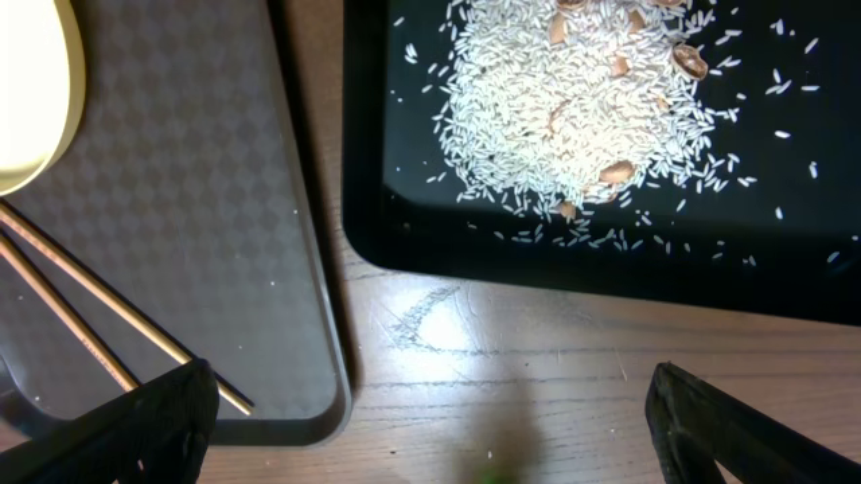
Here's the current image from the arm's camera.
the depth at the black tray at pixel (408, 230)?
0.254 meters
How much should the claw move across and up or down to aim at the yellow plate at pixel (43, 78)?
0.227 meters left, 0.052 meters up
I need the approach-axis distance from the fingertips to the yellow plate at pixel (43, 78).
0.198 meters
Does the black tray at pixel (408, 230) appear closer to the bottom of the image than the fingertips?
no
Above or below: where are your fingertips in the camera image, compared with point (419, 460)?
above
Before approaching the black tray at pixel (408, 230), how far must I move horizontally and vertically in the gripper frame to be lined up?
0.012 meters left, 0.029 meters down
